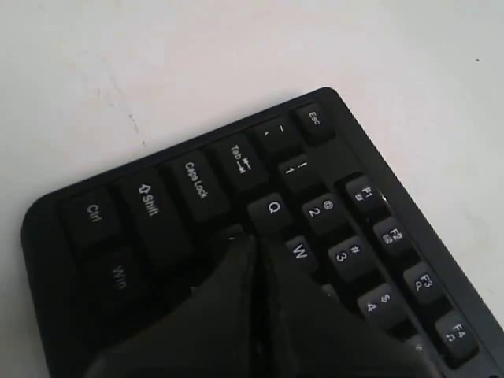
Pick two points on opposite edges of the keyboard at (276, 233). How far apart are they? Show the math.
Physical size: about 15.2 cm
Endpoints: (21, 233), (434, 233)
Apparent size = 434 - 21 = 413 px
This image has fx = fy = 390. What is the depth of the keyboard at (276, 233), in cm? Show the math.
Distance from the camera = focal length * physical size / apparent size = 390 * 15.2 / 413 = 14.4 cm
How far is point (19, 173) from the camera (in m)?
0.157
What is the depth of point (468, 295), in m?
0.143
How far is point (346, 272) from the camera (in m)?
0.139
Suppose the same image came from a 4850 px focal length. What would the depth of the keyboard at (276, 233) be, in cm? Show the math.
Distance from the camera = focal length * physical size / apparent size = 4850 * 15.2 / 413 = 178.5 cm
